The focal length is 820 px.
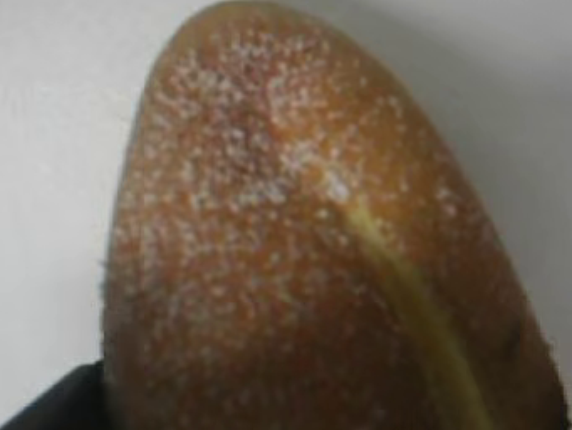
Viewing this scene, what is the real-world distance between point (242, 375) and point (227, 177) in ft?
0.079

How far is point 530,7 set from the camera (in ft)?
0.515

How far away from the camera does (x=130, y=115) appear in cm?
16.1

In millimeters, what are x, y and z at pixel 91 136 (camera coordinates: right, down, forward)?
(-37, -15, 162)

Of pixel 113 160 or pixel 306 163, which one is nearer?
pixel 306 163

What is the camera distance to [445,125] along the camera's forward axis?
0.161 meters

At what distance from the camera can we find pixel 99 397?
0.110 metres

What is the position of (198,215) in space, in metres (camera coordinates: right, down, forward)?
(-0.011, 0.000, 0.103)

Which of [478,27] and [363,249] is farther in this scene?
[478,27]

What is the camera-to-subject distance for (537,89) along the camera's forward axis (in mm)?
160

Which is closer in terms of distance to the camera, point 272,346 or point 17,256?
point 272,346

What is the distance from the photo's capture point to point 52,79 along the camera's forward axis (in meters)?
0.160

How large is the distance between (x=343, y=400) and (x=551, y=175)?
0.088m

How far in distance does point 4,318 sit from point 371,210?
101 mm

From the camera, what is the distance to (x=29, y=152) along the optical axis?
163 mm

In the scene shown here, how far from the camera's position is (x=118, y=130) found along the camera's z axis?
0.531 feet

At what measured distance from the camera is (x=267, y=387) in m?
0.096

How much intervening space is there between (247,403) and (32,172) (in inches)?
3.36

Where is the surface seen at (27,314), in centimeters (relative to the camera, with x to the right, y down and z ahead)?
(-5.1, 2.0, 17.0)
